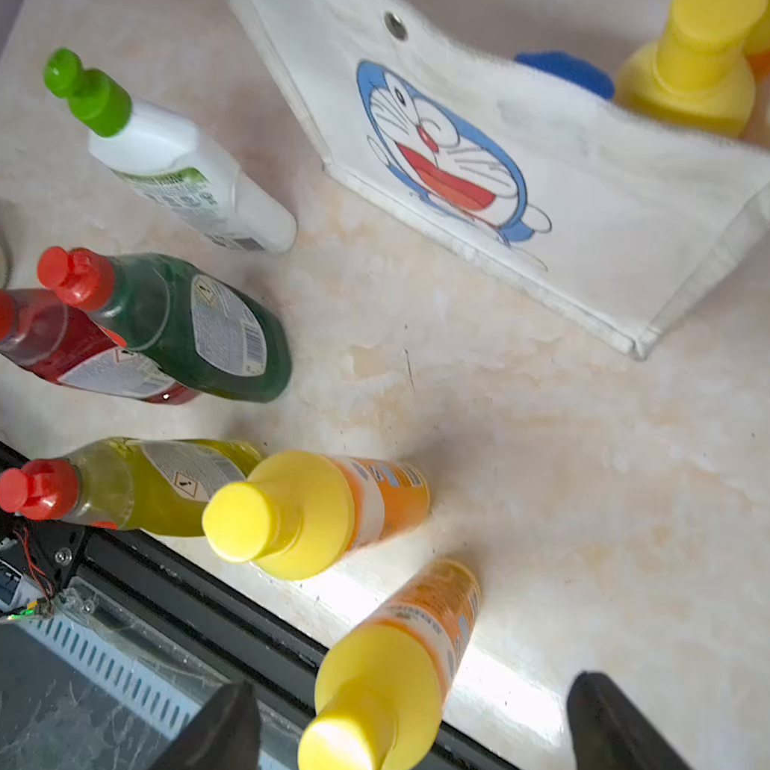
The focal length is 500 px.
Question: Placing ten identical items end to end, which would make the shorter row: ten of the white bottle seen at <146, 143> or the smooth yellow cap seen at <241, 512>?
(1) the white bottle
(2) the smooth yellow cap
Answer: (2) the smooth yellow cap

Question: A case fits the smooth yellow cap seen at <241, 512> snugly. Would there be room to spare if the white bottle seen at <146, 143> were put in it instead?
(1) yes
(2) no
Answer: (2) no

Question: If this photo were cropped to just its left half, would most of the smooth yellow cap seen at <241, 512> survive the crop?
(1) yes
(2) no
Answer: (1) yes

Question: Is it correct to say that the smooth yellow cap seen at <241, 512> sits farther from the camera than the white bottle seen at <146, 143>?
(1) yes
(2) no
Answer: (2) no

Question: Which of the image's two halves, left or right, should you print if you want the smooth yellow cap seen at <241, 512> out of the print?
(1) right
(2) left
Answer: (1) right

